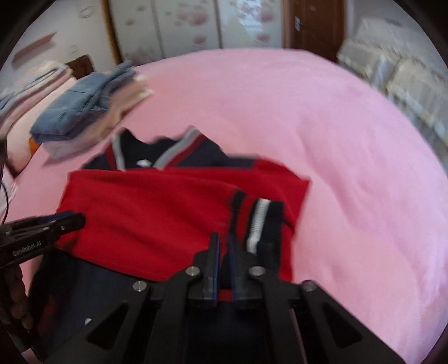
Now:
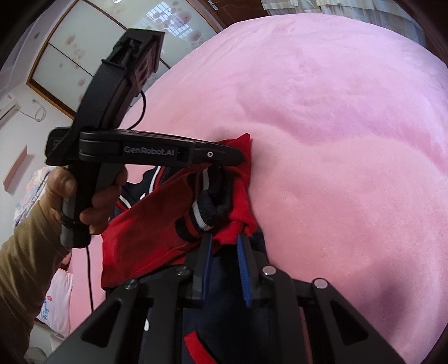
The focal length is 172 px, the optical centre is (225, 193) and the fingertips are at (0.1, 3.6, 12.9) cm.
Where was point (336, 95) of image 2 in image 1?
[389, 199]
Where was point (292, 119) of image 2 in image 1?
[350, 197]
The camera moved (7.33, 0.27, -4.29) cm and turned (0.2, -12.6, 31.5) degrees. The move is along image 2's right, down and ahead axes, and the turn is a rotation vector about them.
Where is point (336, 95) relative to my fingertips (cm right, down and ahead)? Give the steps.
Same point in image 1: (389, 199)
Lens distortion: too large to triangulate
Depth: about 13.4 cm
Right of the camera: about 12.0 cm
Down from the camera: about -10.5 cm
Offset = (right, down, depth) - fingertips = (12.0, -10.5, 13.4) - (0.1, 3.6, 12.9) = (11.9, -14.1, 0.5) cm
Would the fingertips close on that exact spot? no
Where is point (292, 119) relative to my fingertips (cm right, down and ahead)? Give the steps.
Same point in image 1: (350, 197)
Lens distortion: too large to triangulate
Depth: about 15.9 cm
Right of the camera: about 7.1 cm
Down from the camera: about -7.7 cm
Offset = (right, down, depth) - fingertips = (7.1, -7.7, 15.9) - (0.1, 3.6, 12.9) = (7.0, -11.3, 3.0) cm
Would the fingertips close on that exact spot? no
